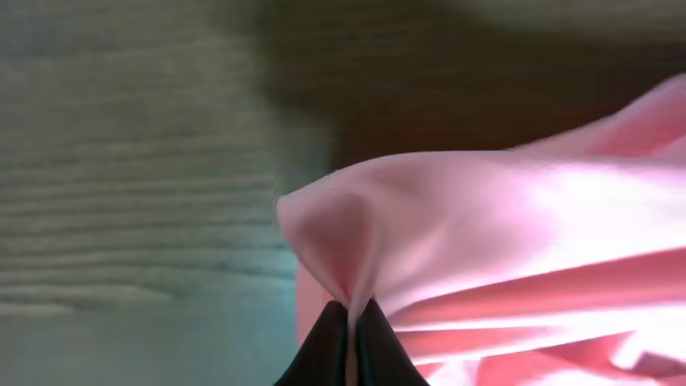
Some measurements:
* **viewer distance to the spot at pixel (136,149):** 191 mm
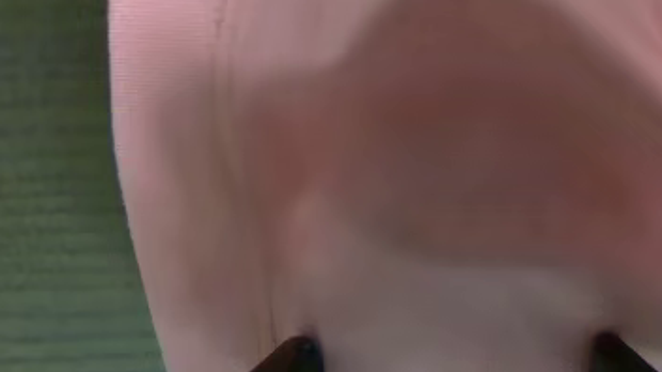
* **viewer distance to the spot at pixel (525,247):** 92 mm
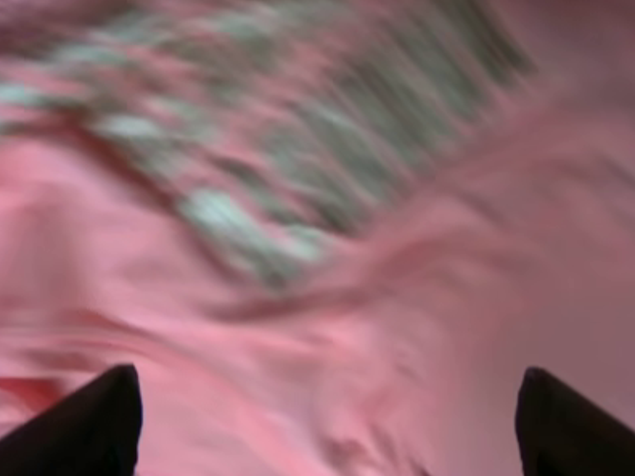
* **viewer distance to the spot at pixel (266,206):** 238 mm
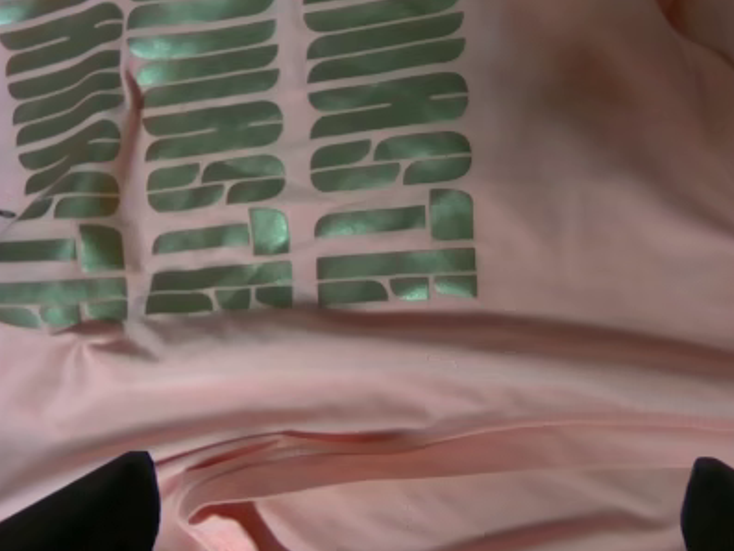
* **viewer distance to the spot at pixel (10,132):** 280 mm
